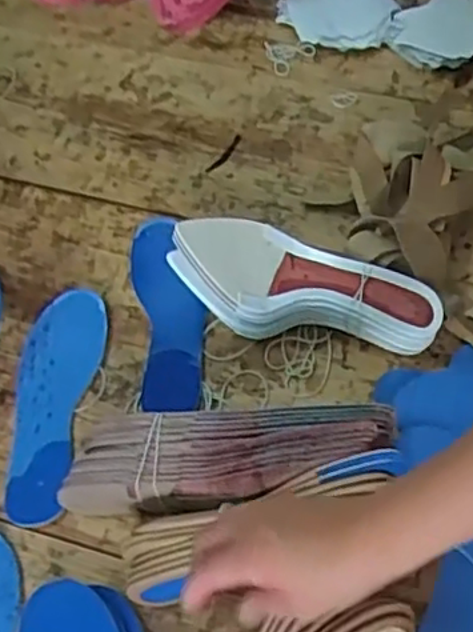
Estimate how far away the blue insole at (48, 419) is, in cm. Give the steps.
Edge pixels: (82, 288), (14, 524)
Actual span ≈ 22.7 cm
Span in pixels = √((82 − 14)² + (524 − 288)²) = 246 px
Focal length ≈ 760 px
Depth = focal length × actual span / span in pixels = 760 × 22.7 / 246 = 70.1 cm
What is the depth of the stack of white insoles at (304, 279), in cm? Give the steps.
Edge pixels: (171, 240), (436, 337)
Actual span ≈ 25.6 cm
Span in pixels = √((436 − 171)² + (337 − 240)²) = 282 px
Depth = focal length × actual span / span in pixels = 760 × 25.6 / 282 = 69.0 cm
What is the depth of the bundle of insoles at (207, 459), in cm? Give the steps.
Edge pixels: (73, 461), (391, 446)
Actual span ≈ 26.1 cm
Span in pixels = √((391 − 73)² + (461 − 446)²) = 318 px
Depth = focal length × actual span / span in pixels = 760 × 26.1 / 318 = 62.4 cm
